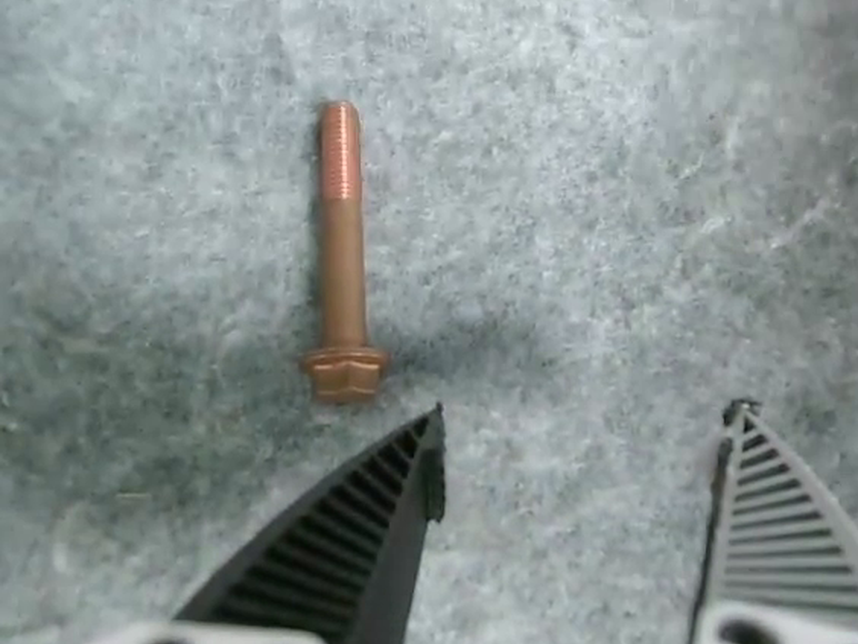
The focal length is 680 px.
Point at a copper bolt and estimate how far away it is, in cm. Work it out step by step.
Location: (344, 251)
Edges: (345, 102), (345, 402)
Apparent size = 402 - 102 = 300 px
Real size: about 7.6 cm
Distance = focal length * real size / apparent size = 680 * 7.6 / 300 = 17.2 cm
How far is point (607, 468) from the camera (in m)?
0.167
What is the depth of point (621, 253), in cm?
18.1
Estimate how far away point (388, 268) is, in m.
0.170
